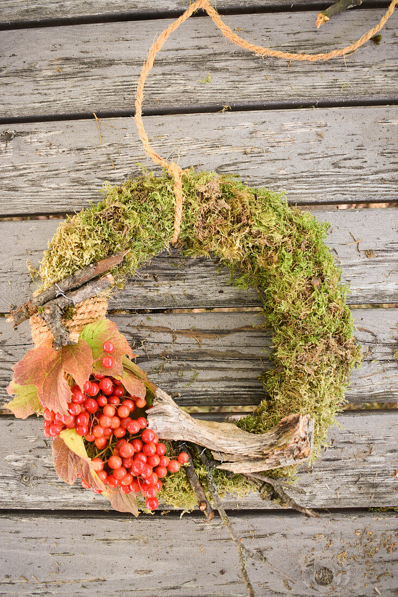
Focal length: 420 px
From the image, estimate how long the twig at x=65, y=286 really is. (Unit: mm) 114
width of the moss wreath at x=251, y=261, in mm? 260
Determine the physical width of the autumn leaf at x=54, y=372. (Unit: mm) 61
